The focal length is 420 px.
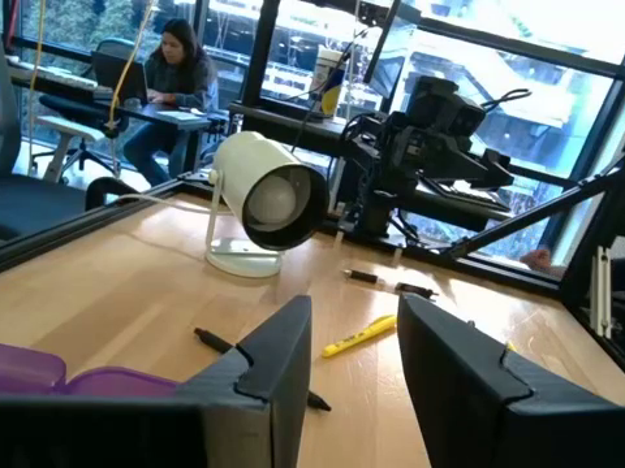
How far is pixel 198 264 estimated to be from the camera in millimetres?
555

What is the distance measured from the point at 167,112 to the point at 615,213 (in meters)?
1.956

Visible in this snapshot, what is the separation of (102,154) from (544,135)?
3.319m

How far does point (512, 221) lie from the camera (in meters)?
0.746

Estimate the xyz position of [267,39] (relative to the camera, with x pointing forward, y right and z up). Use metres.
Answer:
(1.097, -0.118, 0.507)

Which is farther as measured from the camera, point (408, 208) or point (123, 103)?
point (123, 103)

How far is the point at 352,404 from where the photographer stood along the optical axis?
374 mm

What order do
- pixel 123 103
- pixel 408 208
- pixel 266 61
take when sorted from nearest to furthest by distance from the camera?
pixel 408 208 < pixel 266 61 < pixel 123 103

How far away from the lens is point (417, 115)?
0.630 metres

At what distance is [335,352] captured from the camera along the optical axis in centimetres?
43.7

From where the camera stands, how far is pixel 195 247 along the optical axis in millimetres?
603

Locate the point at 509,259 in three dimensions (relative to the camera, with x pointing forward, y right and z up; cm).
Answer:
(85.1, 39.5, -5.1)

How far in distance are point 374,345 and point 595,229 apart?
0.505m

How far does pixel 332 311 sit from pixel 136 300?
0.759 feet

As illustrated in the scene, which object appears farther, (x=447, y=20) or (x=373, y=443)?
(x=447, y=20)

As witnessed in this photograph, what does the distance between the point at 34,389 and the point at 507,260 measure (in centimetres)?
80.3

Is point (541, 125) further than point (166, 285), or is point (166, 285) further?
point (541, 125)

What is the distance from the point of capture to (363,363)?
17.38 inches

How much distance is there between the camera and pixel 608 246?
2.403 ft

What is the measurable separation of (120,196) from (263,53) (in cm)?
64.8

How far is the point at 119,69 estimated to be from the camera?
2109 mm

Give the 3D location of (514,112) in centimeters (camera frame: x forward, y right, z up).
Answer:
(317.9, 151.4, 91.2)

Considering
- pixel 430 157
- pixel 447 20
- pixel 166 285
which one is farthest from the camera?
pixel 447 20
